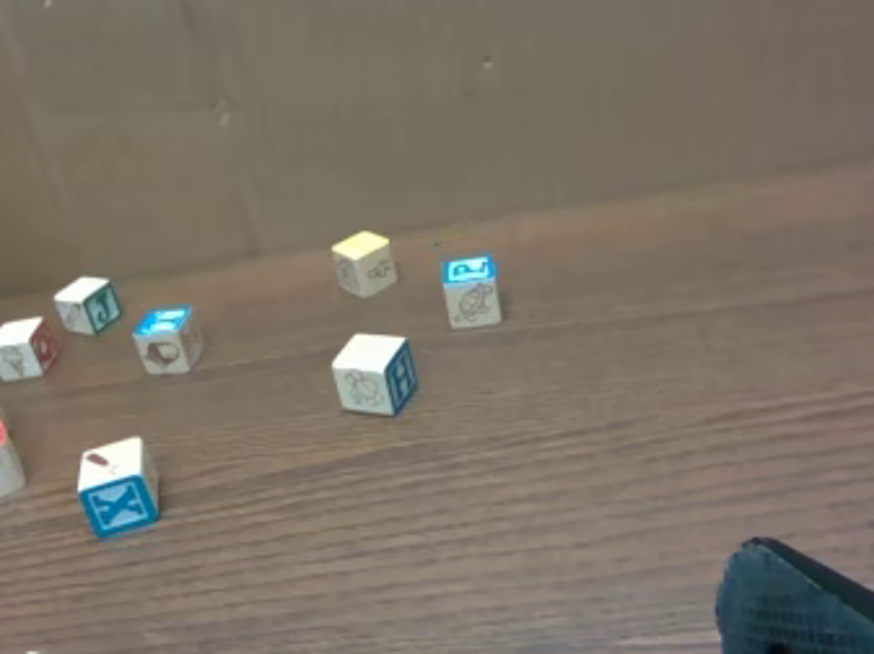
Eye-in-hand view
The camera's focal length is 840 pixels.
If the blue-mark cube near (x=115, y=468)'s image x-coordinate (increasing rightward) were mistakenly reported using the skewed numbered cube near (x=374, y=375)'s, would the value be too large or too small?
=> too large
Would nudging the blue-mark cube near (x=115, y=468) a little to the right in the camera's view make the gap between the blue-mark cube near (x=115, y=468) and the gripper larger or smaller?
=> smaller
